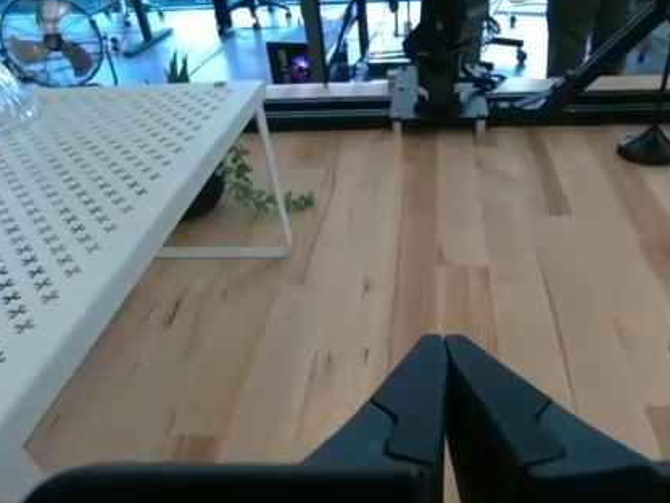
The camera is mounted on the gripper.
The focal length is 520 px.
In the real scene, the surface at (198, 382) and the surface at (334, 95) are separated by 51.8 cm, point to point.
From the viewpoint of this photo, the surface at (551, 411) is 6.8 cm away.
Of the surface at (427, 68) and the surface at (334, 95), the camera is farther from the surface at (334, 95).
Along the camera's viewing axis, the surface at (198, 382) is 37.8 cm out.
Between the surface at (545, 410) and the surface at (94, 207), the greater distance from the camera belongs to the surface at (94, 207).
